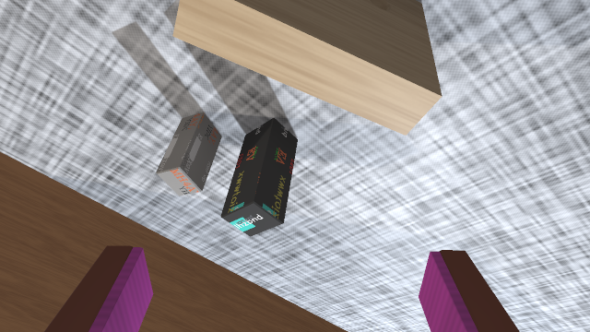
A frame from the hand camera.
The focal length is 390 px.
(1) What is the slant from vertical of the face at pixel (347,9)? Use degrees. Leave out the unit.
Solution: 0
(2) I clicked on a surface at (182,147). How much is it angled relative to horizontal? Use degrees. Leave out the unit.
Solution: 90
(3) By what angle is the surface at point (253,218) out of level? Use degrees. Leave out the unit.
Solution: 0
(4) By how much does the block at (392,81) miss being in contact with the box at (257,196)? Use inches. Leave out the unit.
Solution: 4
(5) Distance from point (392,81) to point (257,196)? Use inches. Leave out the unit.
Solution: 5
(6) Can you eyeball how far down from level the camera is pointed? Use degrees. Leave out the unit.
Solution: 42
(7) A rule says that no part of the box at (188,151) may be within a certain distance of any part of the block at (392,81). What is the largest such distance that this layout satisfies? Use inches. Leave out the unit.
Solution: 4
